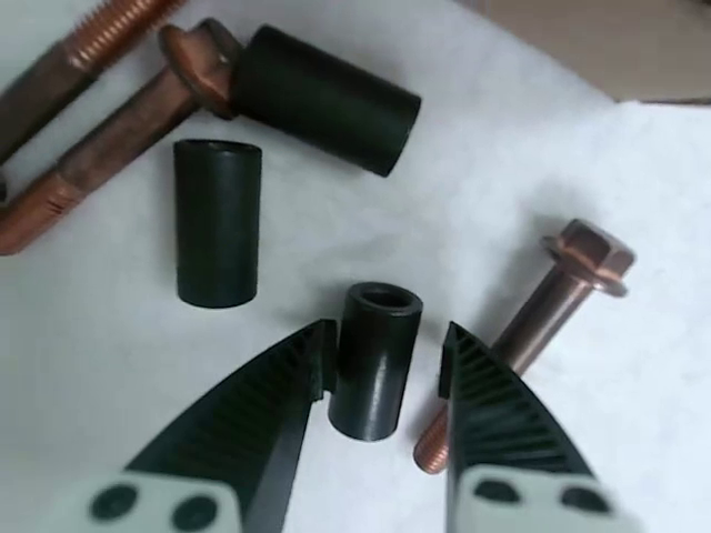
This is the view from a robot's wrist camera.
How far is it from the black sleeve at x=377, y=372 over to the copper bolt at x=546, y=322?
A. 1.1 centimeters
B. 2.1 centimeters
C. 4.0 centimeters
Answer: C. 4.0 centimeters
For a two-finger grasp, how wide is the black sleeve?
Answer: 1.7 centimeters
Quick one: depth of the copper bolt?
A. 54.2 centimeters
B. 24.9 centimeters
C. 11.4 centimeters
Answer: C. 11.4 centimeters
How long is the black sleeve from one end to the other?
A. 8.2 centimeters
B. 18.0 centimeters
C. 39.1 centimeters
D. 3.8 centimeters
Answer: D. 3.8 centimeters
